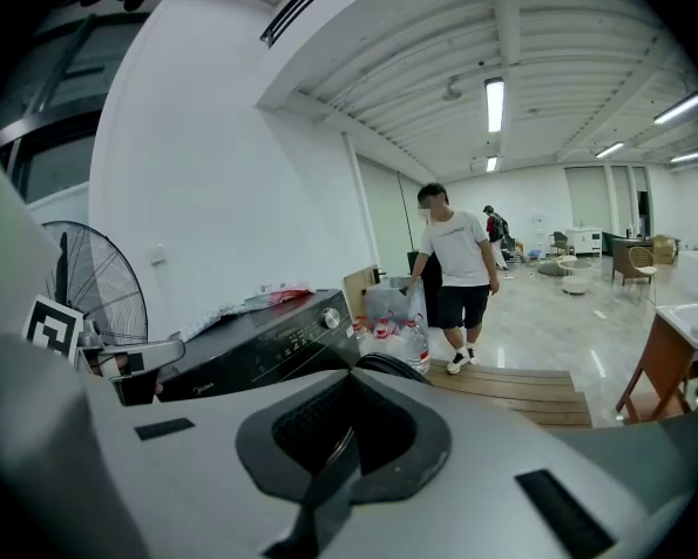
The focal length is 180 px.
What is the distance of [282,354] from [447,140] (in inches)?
153.34

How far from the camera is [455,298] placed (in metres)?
1.25

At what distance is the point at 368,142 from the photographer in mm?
2144

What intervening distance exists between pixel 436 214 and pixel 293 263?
115.3 centimetres

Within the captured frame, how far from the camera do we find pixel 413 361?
130.6 centimetres

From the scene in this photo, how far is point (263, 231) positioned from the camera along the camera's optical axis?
1126mm

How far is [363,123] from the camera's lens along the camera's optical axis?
6.302 ft

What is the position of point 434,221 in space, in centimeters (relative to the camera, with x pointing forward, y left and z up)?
(130.8, -68.6, 46.8)

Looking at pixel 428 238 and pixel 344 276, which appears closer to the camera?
pixel 428 238

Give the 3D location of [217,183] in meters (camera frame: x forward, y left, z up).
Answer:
(0.883, 0.818, 0.598)

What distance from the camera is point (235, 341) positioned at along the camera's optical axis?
365 mm

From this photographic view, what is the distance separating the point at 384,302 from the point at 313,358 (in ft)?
4.17

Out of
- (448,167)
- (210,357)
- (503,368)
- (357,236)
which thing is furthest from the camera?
(448,167)

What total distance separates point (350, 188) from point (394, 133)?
146.1 centimetres

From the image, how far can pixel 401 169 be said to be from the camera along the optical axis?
3.17 metres

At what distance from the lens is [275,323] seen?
0.43 m

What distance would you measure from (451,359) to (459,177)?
5083 millimetres

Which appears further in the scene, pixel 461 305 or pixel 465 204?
pixel 465 204

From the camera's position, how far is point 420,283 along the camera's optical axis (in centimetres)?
182.9

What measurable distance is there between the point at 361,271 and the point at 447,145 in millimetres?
3100

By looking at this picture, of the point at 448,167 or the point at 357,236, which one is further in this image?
the point at 448,167

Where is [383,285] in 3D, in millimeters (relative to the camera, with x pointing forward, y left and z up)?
(1870, -363, -69)

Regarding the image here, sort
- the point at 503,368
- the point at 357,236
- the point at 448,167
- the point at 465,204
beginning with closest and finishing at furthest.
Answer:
the point at 503,368
the point at 357,236
the point at 448,167
the point at 465,204
